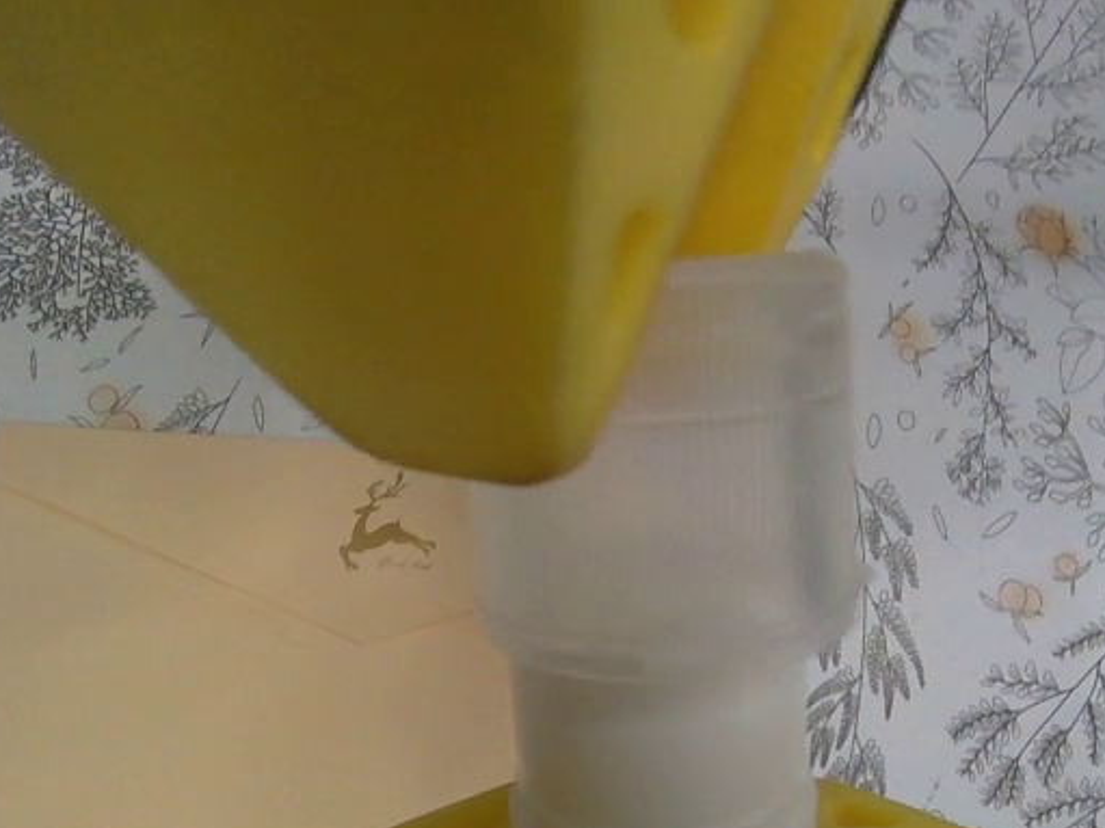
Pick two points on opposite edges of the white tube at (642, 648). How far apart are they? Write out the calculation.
Real size ≈ 2.4 cm
Endpoints: (508, 654), (826, 641)
Size in the image = √((826 − 508)² + (654 − 641)²) = 318 px
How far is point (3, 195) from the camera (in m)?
0.255
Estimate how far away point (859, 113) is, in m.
0.291
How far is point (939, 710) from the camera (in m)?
0.235
